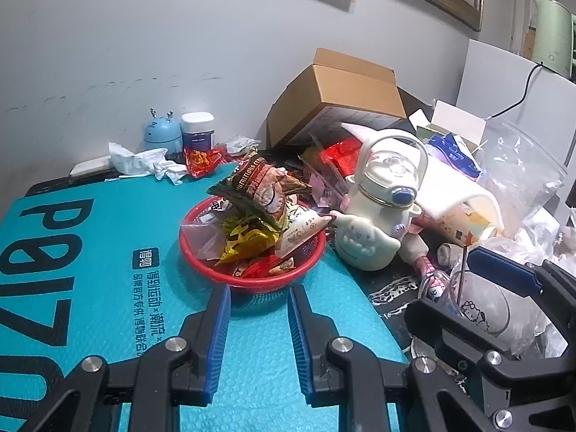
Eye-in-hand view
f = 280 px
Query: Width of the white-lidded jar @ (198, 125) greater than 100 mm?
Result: no
